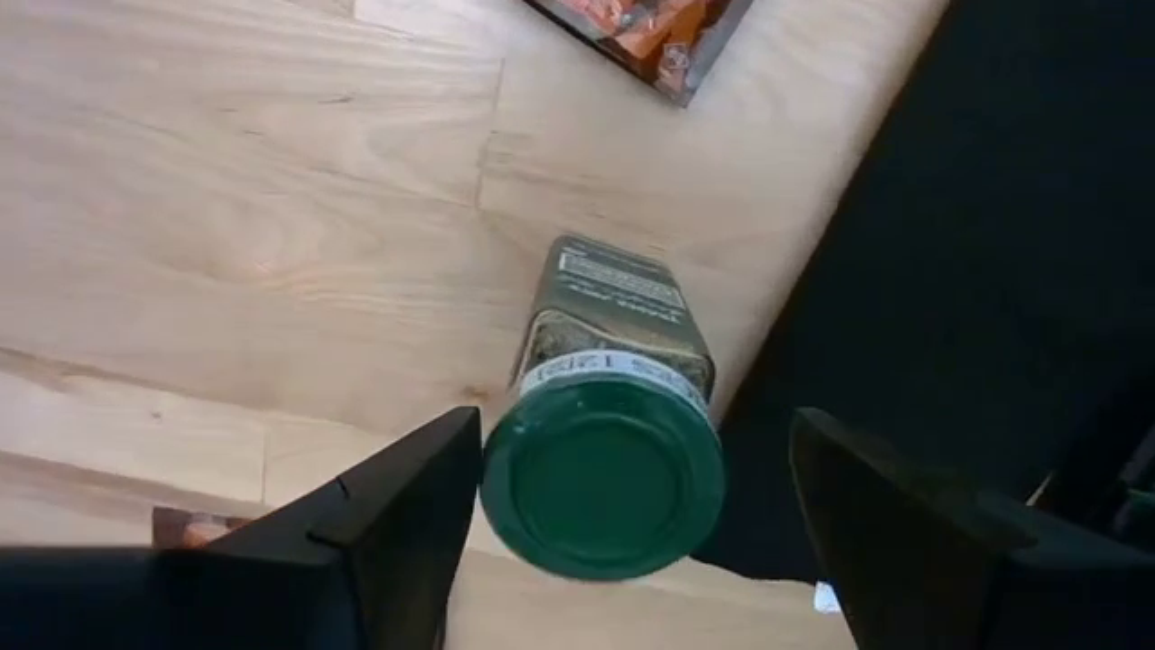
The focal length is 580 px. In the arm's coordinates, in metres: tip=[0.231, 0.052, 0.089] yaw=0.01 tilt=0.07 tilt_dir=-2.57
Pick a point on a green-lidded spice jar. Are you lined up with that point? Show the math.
Green-lidded spice jar: pixel (603, 484)
Spot straight below the gripper: (637, 426)
Error right in the picture ≈ -0.006 m
Error up in the picture ≈ -0.007 m
Picture right, in the arm's axes = (cos(yaw), sin(yaw)) = (cos(0.01), sin(0.01)) = (1.000, 0.010)
Picture up, in the arm's axes = (-sin(yaw), cos(yaw)) = (-0.010, 1.000)
Move = error right · picture right + error up · picture up = -0.006 · (1.000, 0.010) + (-0.007) · (-0.010, 1.000) = (-0.006, -0.007) m
Goal = tip + move = (0.231, 0.052) + (-0.006, -0.007) = (0.225, 0.045) m
Distance to move = √((-0.006)² + (-0.007)²) = 0.009 m
Lined up (within 0.02 m)? 0.009 < 0.02, so yes
